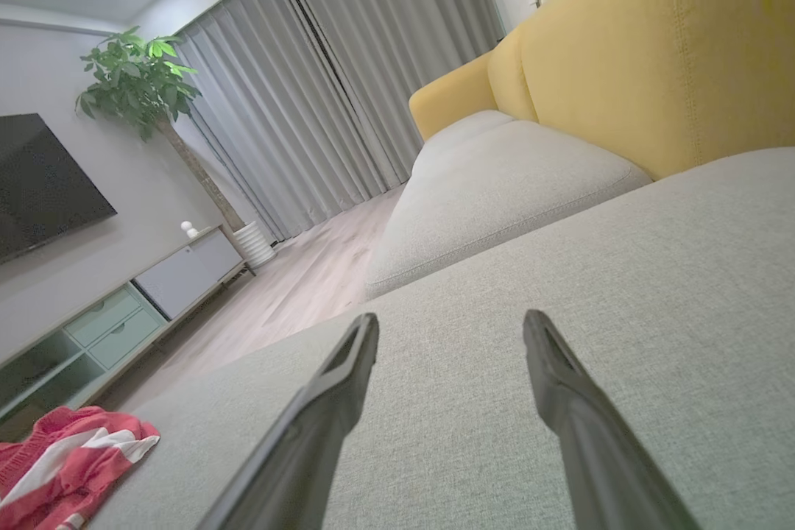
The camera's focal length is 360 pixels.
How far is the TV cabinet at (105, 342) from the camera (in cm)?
175.6
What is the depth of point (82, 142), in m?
2.363
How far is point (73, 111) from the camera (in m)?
2.359
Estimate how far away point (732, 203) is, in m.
0.314
